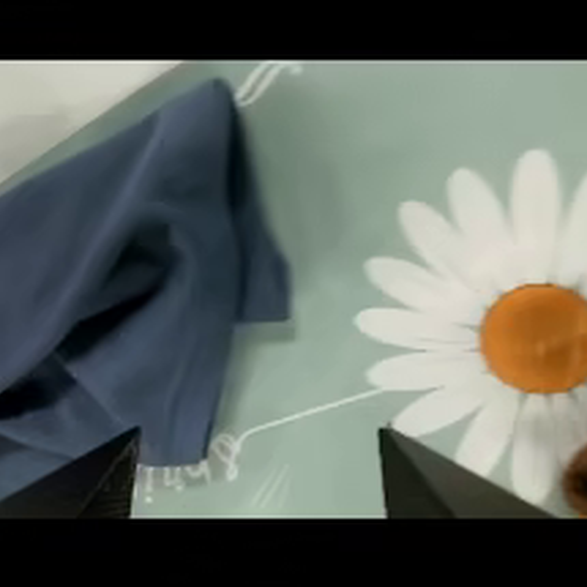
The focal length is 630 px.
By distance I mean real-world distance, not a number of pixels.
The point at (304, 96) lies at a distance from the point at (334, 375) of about 106 millimeters.
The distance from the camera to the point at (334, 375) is 250 millimeters.
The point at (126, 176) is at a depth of 243 millimeters.
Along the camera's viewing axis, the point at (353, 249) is 234 millimeters out.
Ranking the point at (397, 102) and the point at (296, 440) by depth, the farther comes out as the point at (296, 440).
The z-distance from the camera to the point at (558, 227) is 213 millimeters.
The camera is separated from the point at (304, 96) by 224 millimeters.
